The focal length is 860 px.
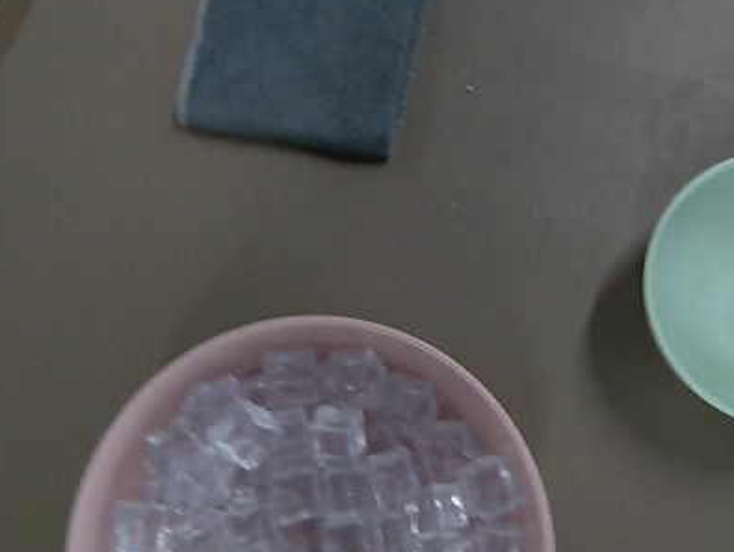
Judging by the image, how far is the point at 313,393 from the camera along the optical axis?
1.298 ft

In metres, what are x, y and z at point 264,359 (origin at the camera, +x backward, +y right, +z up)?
(-0.391, -0.046, -0.038)

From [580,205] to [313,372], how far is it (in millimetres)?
177

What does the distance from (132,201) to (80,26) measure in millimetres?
111

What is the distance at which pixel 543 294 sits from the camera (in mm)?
456

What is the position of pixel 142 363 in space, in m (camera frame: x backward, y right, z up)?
(-0.466, -0.120, -0.047)

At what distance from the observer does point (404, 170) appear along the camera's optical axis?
47.4 cm

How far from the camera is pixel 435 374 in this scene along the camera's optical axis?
37.3 centimetres

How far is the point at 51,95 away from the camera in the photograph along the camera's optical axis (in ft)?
1.636

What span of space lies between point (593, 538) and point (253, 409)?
7.31 inches

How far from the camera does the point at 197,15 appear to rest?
49.4 cm

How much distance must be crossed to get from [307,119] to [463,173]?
90 mm

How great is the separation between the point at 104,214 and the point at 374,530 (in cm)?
23.0

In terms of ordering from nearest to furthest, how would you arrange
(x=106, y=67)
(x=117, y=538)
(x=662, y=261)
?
(x=117, y=538) → (x=662, y=261) → (x=106, y=67)

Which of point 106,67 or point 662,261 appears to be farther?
point 106,67

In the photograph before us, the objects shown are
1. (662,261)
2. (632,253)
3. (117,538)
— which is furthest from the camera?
(632,253)

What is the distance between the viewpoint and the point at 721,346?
1.421ft

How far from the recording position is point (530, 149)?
18.53 inches

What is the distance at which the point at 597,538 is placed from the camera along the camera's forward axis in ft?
1.416

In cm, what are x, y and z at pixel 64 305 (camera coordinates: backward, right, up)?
(-47.6, -16.4, -1.6)

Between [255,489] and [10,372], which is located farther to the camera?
[10,372]

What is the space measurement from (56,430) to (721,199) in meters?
0.363
